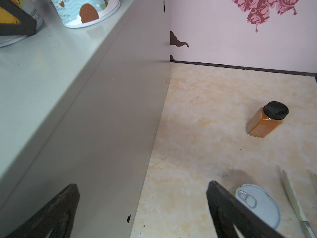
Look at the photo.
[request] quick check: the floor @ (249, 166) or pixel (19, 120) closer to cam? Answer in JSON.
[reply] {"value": "pixel (19, 120)"}
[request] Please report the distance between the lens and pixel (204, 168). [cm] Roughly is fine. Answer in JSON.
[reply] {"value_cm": 39}
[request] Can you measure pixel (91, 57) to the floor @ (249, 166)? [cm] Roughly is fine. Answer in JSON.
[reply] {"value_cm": 44}
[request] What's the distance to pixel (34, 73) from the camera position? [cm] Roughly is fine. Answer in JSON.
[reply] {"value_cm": 10}
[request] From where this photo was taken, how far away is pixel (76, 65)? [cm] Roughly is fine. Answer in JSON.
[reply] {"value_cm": 10}
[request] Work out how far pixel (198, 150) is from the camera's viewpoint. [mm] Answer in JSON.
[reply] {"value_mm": 418}
